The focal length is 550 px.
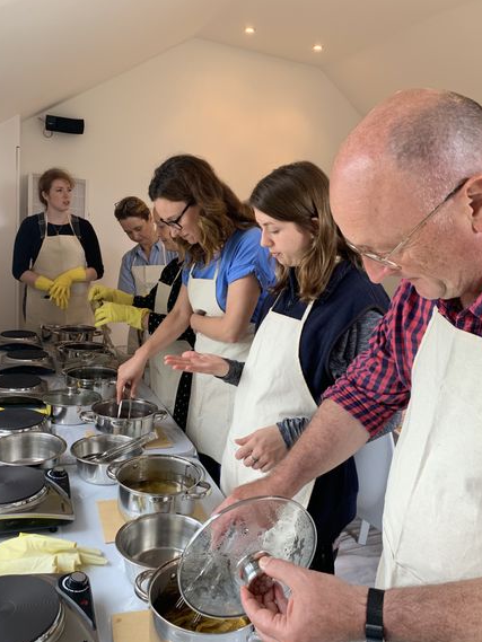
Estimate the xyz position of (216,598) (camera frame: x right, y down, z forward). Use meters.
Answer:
(-0.03, 0.36, 0.71)

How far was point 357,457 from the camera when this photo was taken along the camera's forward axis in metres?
1.72

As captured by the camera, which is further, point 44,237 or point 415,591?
point 44,237

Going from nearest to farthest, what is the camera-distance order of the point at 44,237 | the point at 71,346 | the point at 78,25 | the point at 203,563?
the point at 203,563, the point at 78,25, the point at 71,346, the point at 44,237

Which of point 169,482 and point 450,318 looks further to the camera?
point 169,482

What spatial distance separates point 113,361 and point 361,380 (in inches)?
56.6

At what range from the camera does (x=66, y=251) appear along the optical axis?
321 centimetres

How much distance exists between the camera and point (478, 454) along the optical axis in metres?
0.71

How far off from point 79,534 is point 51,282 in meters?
2.17

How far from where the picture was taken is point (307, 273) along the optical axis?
1.30 metres

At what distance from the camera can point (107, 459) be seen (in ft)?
4.13

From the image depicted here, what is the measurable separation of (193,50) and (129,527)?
3.94 m

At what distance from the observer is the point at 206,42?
4.12 metres

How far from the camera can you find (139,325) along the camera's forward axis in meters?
2.41

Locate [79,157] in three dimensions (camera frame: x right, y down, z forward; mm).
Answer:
(-1135, -1150, 3849)

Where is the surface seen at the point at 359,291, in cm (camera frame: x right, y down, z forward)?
(28, -7, 129)

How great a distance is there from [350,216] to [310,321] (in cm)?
63

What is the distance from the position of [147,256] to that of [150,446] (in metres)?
1.96

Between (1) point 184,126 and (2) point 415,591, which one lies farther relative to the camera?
(1) point 184,126

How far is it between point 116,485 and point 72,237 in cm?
228

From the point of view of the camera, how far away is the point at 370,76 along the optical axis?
434 centimetres

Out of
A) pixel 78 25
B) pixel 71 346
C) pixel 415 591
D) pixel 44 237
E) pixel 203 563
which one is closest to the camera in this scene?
pixel 415 591

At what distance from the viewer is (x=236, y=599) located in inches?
28.0
